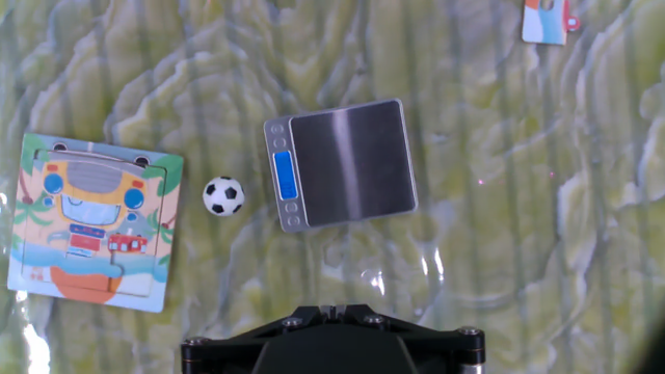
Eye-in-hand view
narrower than 0.9 inches, the ball?
1: Yes 2: No
=> 2
